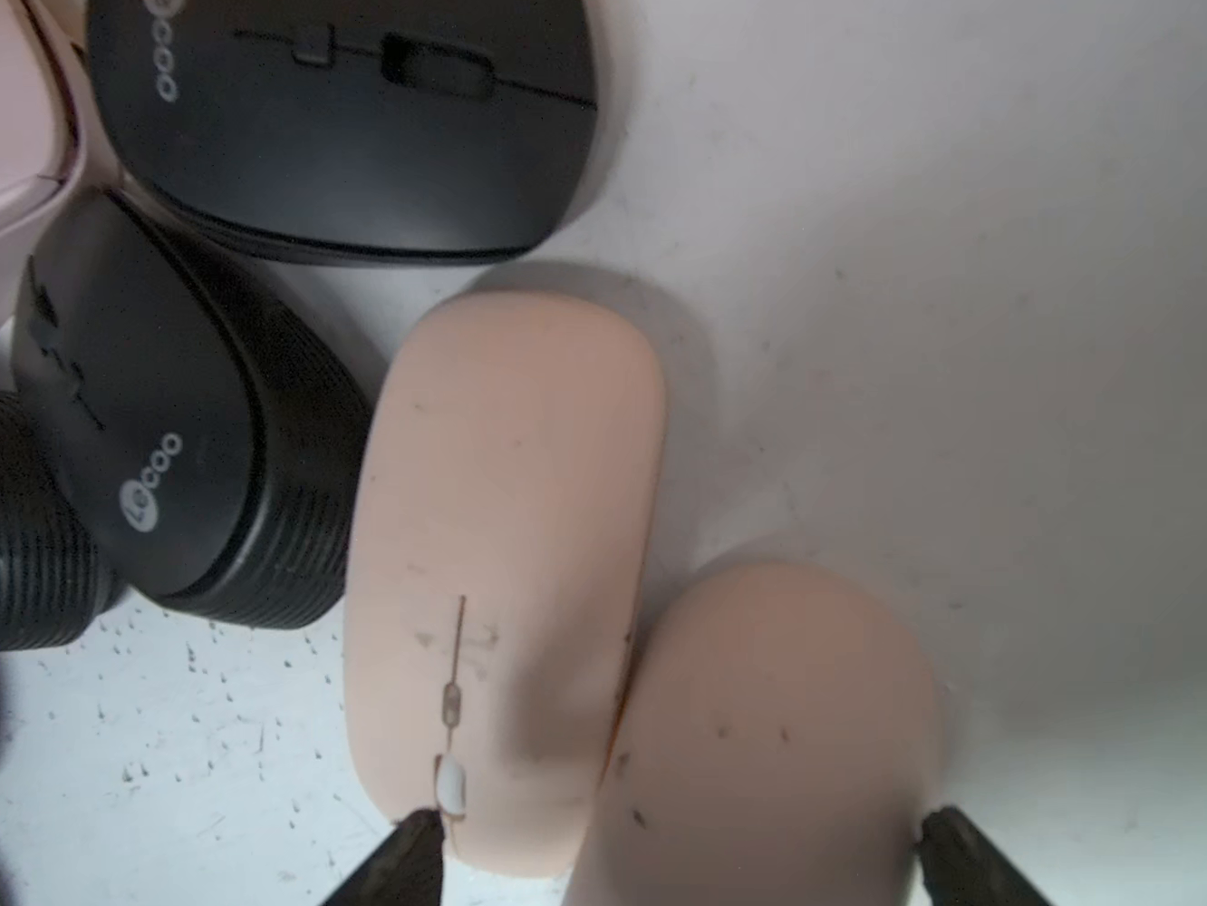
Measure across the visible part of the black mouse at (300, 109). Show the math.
Actual size ≈ 8.6 cm
Edge pixels: (101, 109), (595, 109)
Size in pixels = 595 − 101 = 494 px
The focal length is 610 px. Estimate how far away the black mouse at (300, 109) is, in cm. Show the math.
Depth = focal length × actual size ÷ size in pixels = 610 × 8.6 ÷ 494 = 10.6 cm
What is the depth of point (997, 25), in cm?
10.0
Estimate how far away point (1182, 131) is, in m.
0.097
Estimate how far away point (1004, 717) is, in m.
0.114
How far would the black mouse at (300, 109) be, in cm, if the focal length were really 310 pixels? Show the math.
Depth = focal length × actual size ÷ size in pixels = 310 × 8.6 ÷ 494 = 5.4 cm
